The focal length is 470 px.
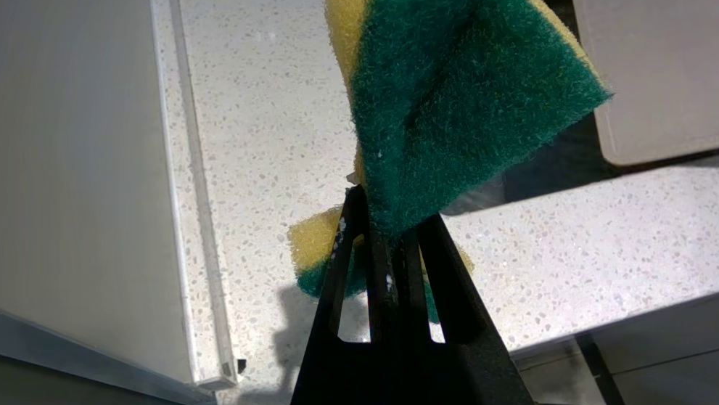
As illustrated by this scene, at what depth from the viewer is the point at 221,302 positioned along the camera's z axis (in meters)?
0.301

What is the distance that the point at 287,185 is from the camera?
0.348 m

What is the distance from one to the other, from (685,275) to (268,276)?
288 millimetres

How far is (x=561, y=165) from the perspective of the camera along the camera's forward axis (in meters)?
0.369

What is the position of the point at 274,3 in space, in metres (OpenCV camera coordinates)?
(-0.078, -0.183, 0.434)

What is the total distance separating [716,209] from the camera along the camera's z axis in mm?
355

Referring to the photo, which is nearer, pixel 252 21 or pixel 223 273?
pixel 223 273

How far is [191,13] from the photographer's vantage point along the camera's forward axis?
0.417 m

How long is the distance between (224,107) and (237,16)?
4.00 inches

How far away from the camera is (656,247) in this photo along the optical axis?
1.106ft

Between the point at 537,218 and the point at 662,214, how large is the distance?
0.095m

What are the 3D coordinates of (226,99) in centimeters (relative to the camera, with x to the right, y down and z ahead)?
(-10.7, -8.3, 37.8)

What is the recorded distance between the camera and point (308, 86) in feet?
1.294

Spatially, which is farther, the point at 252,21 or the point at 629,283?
the point at 252,21

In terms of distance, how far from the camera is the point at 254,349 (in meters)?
0.291
